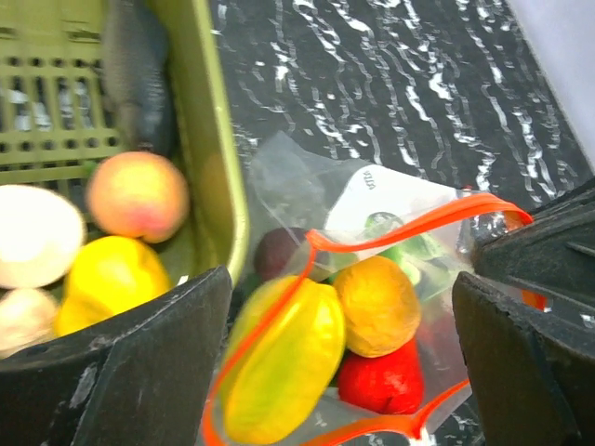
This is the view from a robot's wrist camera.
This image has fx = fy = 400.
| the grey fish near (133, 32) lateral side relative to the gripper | left |
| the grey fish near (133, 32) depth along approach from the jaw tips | 26.0 centimetres |
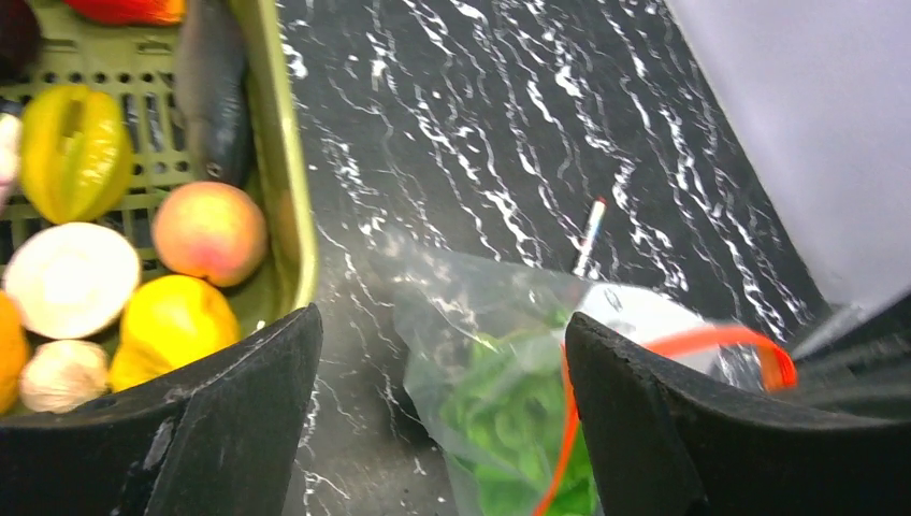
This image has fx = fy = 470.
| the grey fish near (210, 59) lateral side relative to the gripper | left |
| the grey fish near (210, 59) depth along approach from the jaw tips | 25.1 centimetres |
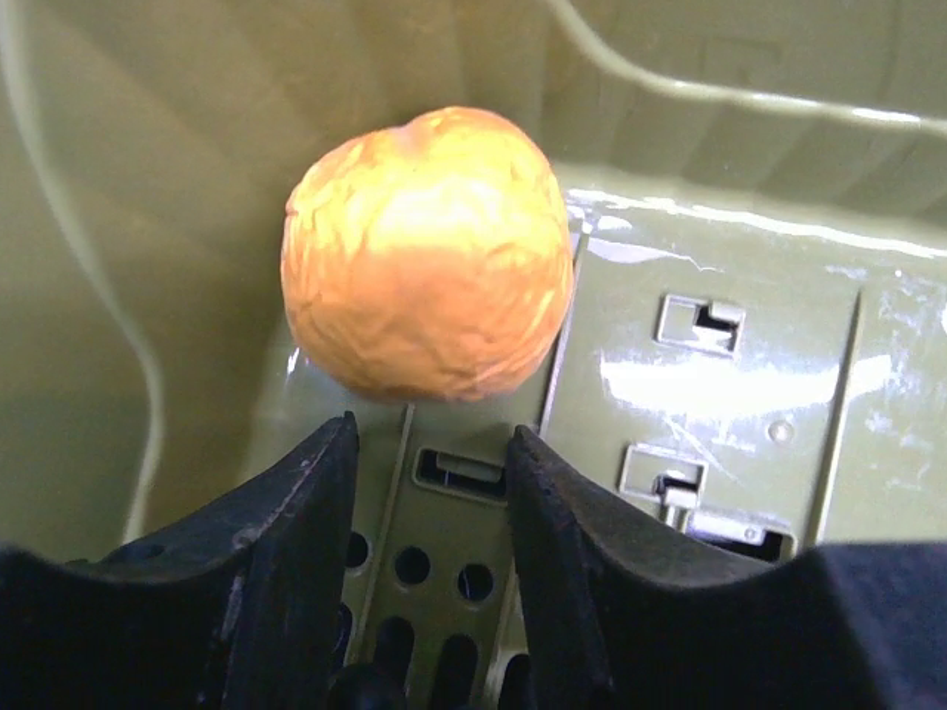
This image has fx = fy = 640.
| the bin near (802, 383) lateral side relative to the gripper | right |
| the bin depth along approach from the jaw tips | 0.8 centimetres |
